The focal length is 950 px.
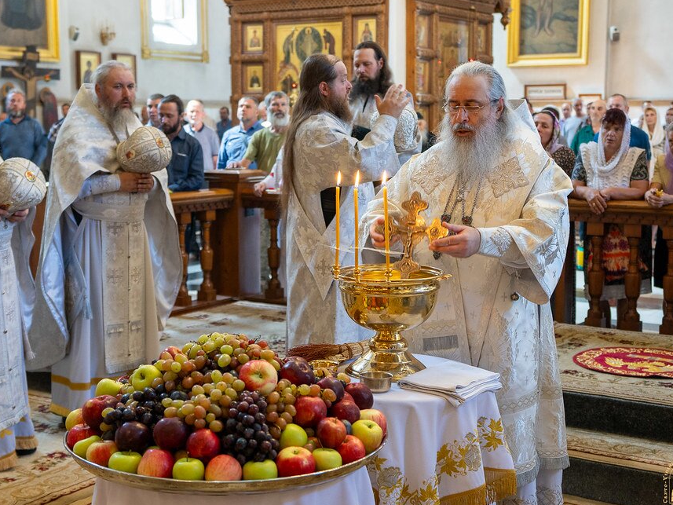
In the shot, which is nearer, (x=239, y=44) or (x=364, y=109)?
(x=364, y=109)

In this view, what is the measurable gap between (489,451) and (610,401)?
1.98 m

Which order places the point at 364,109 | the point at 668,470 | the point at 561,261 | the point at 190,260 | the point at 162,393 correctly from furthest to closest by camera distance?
the point at 190,260 > the point at 364,109 > the point at 668,470 > the point at 561,261 > the point at 162,393

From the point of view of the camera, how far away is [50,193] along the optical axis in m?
4.84

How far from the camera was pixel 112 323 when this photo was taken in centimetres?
504

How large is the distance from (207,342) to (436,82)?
9.41 metres

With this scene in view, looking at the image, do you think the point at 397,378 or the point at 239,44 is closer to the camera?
the point at 397,378

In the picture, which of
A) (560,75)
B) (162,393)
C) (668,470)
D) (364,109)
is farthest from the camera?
(560,75)

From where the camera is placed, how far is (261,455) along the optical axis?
208cm

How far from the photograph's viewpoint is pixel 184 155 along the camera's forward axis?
7.57 metres

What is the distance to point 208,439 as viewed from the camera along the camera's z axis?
2073mm

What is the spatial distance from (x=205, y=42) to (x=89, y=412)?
17.1m

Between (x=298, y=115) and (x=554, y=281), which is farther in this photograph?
(x=298, y=115)

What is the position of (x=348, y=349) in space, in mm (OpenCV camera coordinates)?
(38, 309, 3038)

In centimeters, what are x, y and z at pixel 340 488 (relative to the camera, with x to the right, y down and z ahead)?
(1, 56, 224)

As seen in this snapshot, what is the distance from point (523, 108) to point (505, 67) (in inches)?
632

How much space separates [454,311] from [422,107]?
26.7 ft

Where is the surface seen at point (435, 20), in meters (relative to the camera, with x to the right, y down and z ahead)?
(1.17, -2.74, 11.23)

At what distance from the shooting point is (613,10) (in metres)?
18.3

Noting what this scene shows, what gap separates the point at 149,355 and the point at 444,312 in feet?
7.84

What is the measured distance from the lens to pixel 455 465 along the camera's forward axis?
8.93ft

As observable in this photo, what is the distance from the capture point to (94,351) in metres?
5.03

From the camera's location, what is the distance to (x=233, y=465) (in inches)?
80.6
